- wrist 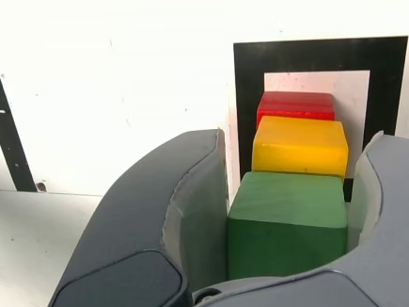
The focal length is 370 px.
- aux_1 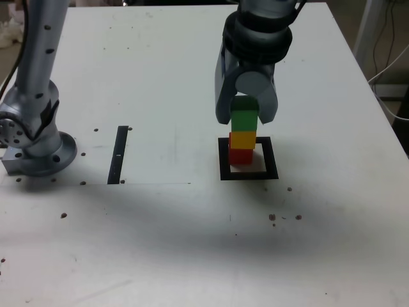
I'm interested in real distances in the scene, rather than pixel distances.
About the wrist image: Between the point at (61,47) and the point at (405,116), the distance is 223 mm.
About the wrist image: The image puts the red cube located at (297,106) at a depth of 197 mm.
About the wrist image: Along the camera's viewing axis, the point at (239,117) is 239 mm out.
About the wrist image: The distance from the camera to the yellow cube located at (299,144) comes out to 157 mm.
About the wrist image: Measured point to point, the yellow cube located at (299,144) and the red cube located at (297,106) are 46 mm apart.
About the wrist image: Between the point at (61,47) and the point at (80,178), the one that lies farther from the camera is the point at (80,178).
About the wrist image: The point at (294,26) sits 209 mm from the camera.
